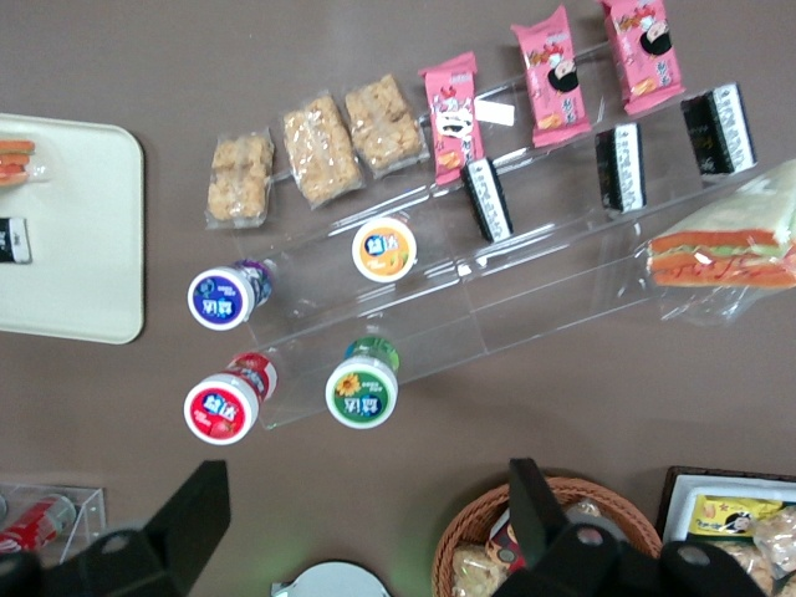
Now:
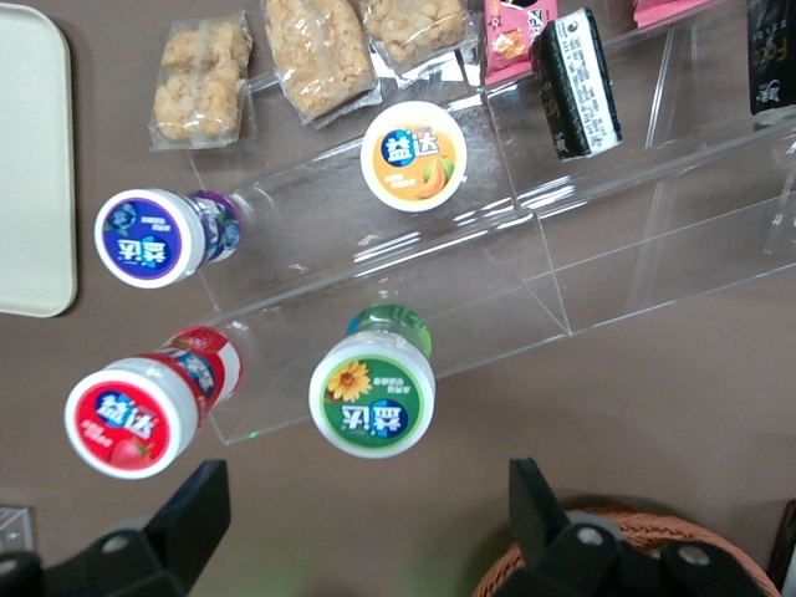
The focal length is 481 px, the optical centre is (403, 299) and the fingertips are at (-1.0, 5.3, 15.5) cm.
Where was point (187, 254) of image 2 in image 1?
[245, 309]
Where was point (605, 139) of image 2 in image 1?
[502, 233]
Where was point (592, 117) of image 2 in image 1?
[493, 221]
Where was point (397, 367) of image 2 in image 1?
[374, 377]
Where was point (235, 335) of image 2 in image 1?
[273, 357]
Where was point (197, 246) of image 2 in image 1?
[250, 303]
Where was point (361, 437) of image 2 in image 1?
[355, 416]
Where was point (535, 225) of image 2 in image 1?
[462, 286]
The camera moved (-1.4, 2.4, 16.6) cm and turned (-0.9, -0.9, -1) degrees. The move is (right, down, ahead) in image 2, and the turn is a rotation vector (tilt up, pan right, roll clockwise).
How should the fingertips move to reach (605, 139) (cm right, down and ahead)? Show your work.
Match in image 1: (502, 233)
Lens distortion: small
With the camera's turn undone = (502, 233) rotated by (0.9, 0.9, 1) degrees = (511, 227)
Parallax in x = 511 - 605 = -94 px
Pixels from centre = 511 - 403 = 108 px
Depth = (focal length * move right - pixels from centre * move ahead) / parallax = (481 * (-1.4) - 108 * 16.6) / (-94) = (-673.4 - 1792.8) / (-94) = -2466.2 / (-94) = 26.2 cm
Right of the camera = (x - centre x) * depth / focal length = (605 - 403) * 26.2 / 481 = 11.0 cm
Down from the camera = (y - centre y) * depth / focal length = (139 - 299) * 26.2 / 481 = -8.7 cm
Offset = (right, down, depth) - fingertips = (11.0, -8.7, 26.2) - (-1.0, 5.3, 15.5) = (12.0, -14.0, 10.7) cm
Between the fingers? no
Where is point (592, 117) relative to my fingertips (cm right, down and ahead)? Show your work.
Match in image 1: (493, 221)
Lens distortion: small
With the camera's turn undone = (493, 221) rotated by (0.9, 0.9, 1) degrees = (503, 215)
Parallax in y = 215 - 117 = 98 px
Pixels from centre = 215 - 299 = -84 px
Depth = (focal length * move down - pixels from centre * move ahead) / parallax = (481 * 2.4 - (-84) * 16.6) / 98 = (1154.4 - (-1394.4)) / 98 = 2548.8 / 98 = 26.0 cm
Right of the camera ≈ 10.3 cm
Down from the camera ≈ -9.9 cm
Offset = (right, down, depth) - fingertips = (10.3, -9.9, 26.0) - (-1.0, 5.3, 15.5) = (11.3, -15.2, 10.5) cm
Between the fingers? no
